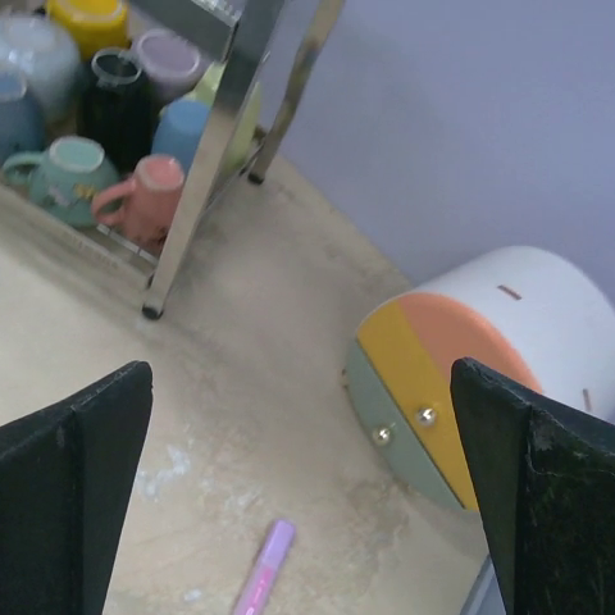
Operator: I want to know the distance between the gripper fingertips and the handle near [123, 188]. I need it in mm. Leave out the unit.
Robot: 409
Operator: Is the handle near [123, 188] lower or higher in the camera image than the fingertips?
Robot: higher
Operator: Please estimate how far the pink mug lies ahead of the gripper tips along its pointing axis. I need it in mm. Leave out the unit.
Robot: 316
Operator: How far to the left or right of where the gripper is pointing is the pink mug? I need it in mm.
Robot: 149 to the left
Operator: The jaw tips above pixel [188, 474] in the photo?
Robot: yes
